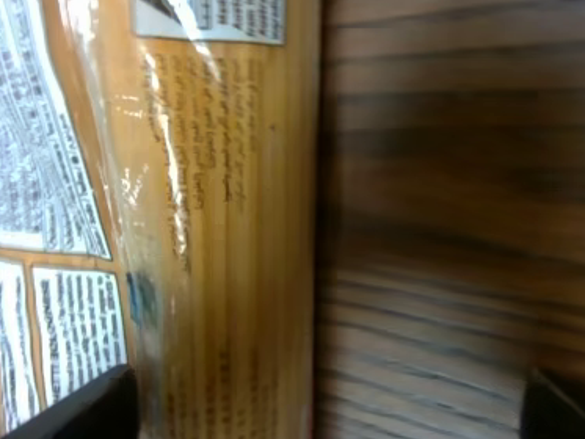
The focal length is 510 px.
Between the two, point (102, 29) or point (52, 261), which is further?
point (52, 261)

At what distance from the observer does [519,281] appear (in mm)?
93

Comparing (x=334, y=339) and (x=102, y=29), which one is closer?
(x=102, y=29)

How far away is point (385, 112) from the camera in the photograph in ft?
0.32

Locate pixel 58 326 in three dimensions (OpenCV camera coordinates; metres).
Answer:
(-0.047, 0.022, 0.108)

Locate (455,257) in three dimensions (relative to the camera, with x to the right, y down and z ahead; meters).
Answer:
(0.032, 0.008, 0.098)

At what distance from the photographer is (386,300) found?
0.10 meters

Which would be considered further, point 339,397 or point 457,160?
point 339,397

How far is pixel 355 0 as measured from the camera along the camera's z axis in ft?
0.32

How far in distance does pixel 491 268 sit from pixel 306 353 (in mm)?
41

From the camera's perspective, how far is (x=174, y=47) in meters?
0.08

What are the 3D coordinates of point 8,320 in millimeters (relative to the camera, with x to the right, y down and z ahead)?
(-60, 22, 114)

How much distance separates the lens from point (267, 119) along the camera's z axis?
0.284 feet

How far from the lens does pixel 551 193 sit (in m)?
0.09

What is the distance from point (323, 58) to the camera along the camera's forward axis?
0.333ft

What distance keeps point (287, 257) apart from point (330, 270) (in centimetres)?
1.8

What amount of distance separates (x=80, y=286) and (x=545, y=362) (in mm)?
91

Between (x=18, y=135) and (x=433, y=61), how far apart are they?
0.08 m

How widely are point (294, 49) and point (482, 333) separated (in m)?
0.07

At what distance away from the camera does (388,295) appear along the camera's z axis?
0.10m
